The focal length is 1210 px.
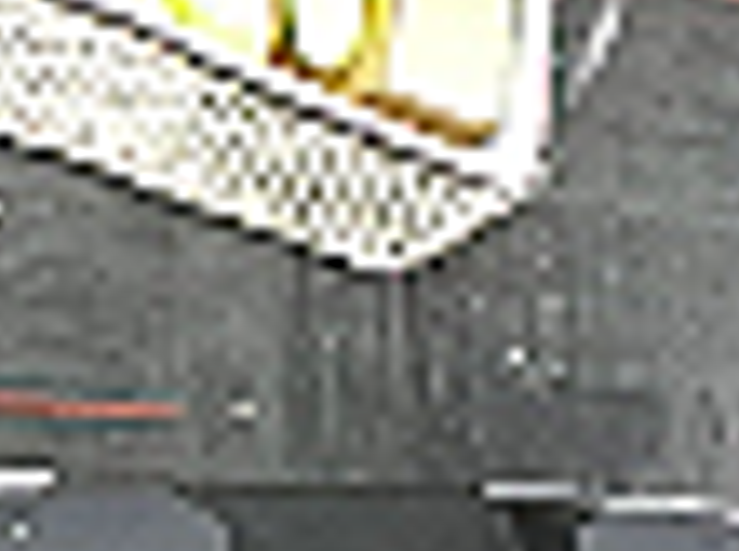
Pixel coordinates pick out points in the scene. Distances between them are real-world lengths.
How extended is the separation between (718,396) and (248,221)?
0.46m

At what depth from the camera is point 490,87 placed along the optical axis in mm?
817

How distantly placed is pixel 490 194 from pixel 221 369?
0.22 metres

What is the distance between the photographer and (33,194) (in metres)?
0.80

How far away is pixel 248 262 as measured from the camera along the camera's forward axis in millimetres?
871

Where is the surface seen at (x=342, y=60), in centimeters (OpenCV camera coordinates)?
(-1.8, -14.0, 82.1)

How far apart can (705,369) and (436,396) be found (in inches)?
11.13

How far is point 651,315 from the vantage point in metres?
1.05

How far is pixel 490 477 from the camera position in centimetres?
91.9

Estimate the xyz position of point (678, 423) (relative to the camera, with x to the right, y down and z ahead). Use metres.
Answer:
(0.264, 0.128, 1.032)

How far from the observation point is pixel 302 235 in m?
0.88

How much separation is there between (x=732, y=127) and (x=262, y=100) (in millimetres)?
600

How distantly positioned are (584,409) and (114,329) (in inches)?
15.71

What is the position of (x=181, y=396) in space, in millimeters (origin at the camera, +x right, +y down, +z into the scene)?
(-128, 83, 814)

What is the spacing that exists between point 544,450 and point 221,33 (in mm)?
407

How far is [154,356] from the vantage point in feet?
2.67

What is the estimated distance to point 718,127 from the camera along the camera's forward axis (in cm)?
116.0

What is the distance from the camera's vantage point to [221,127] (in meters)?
0.76
